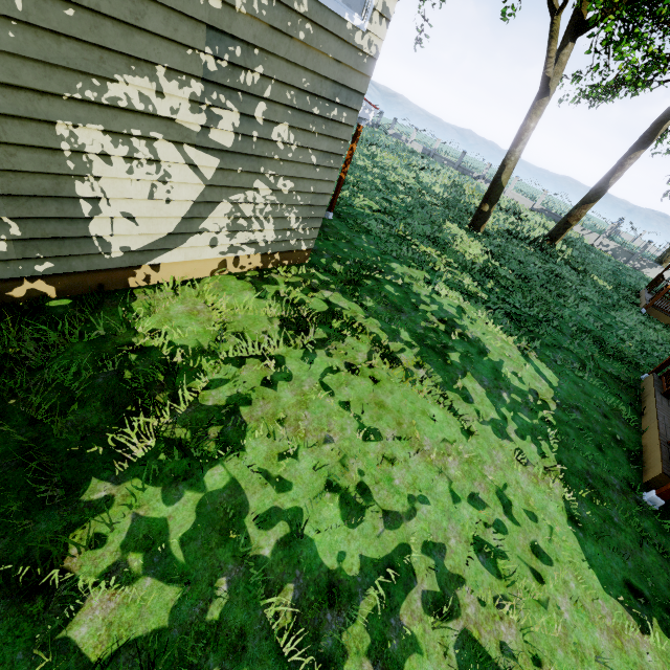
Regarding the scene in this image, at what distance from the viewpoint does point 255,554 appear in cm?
301

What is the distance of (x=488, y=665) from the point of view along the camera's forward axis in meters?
2.97

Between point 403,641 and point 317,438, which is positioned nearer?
point 403,641

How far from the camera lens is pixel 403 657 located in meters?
2.82

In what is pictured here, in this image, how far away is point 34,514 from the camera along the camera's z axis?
2.69 metres

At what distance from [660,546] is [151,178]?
869cm

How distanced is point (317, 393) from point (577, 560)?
3.86m

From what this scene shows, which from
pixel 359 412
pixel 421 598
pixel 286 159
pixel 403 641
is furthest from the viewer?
pixel 286 159

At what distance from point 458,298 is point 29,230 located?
28.8 feet

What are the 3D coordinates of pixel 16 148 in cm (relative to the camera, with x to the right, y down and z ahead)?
(-312, -183, 328)

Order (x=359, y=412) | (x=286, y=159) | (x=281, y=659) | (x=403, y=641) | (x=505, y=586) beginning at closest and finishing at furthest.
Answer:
1. (x=281, y=659)
2. (x=403, y=641)
3. (x=505, y=586)
4. (x=359, y=412)
5. (x=286, y=159)

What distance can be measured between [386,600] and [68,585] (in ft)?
8.50

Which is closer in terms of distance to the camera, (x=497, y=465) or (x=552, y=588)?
(x=552, y=588)

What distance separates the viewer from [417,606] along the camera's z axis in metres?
3.15

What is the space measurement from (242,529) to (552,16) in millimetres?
18955

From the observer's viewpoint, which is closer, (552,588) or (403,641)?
(403,641)

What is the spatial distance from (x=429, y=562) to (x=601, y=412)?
6.12 metres

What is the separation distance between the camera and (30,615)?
7.49ft

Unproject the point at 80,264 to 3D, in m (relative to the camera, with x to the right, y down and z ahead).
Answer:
(-3.31, -0.92, 4.35)

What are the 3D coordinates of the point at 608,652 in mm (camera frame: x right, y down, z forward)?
(2815, 3268, 3445)

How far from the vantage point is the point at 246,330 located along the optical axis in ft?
17.2

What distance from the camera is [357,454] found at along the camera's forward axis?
421 centimetres

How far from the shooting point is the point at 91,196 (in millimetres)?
3959
